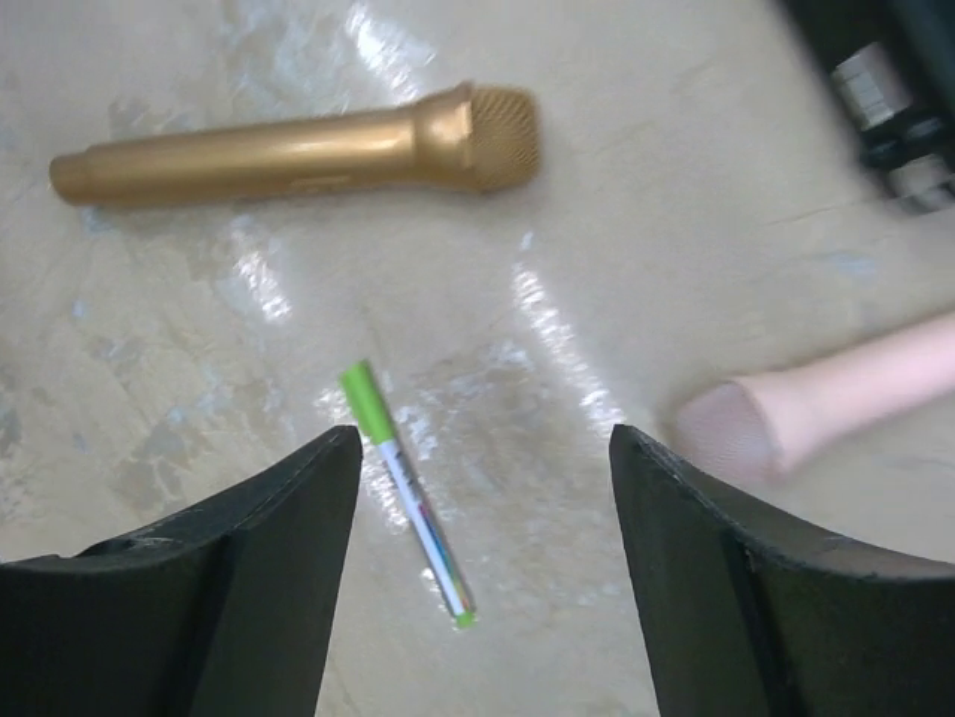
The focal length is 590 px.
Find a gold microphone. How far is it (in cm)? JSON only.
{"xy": [466, 138], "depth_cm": 25.2}
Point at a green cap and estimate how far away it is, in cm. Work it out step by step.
Pixel: (360, 384)
Edge pixels: (352, 366), (382, 441)
Size in pixels = sqrt((382 - 352)^2 + (441 - 366)^2) = 81 px
Actual size ≈ 4.1 cm
Distance from the camera = focal length * actual size / size in pixels = 590 * 4.1 / 81 = 29.9 cm
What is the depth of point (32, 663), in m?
0.047
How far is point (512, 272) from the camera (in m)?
0.298
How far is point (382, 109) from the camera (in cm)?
27.1
